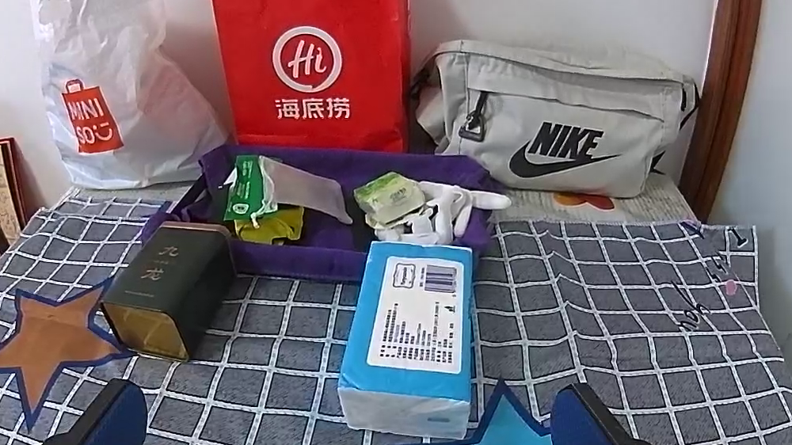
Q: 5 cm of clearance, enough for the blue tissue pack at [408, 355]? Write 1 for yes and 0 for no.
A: 0
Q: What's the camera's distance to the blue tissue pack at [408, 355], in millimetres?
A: approx. 329 mm
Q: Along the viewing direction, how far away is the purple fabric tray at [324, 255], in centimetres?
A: approx. 45.9 cm
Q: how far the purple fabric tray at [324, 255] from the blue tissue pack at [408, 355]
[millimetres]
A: approx. 159 mm
